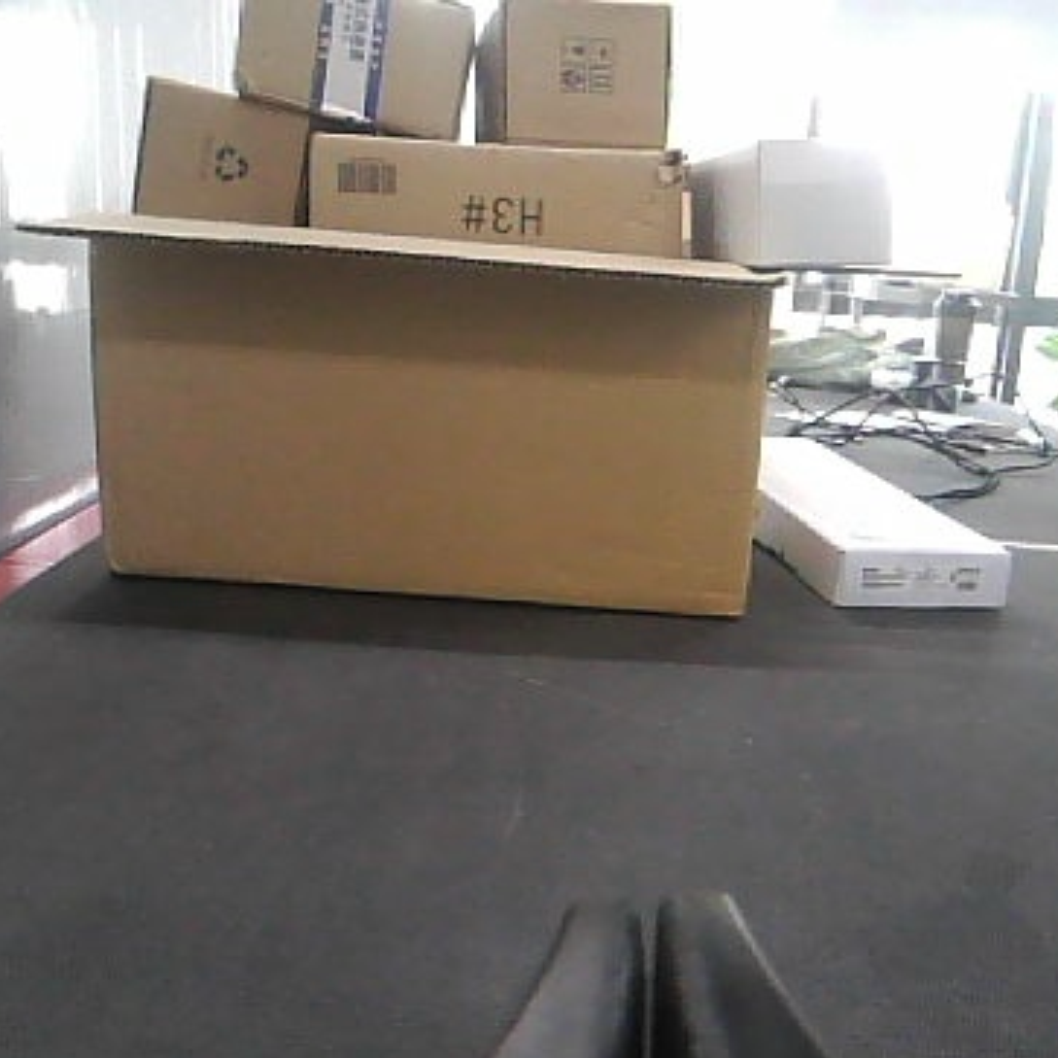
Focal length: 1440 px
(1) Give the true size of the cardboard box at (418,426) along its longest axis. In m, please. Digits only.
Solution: 0.437
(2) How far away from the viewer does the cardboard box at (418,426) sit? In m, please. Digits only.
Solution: 0.956
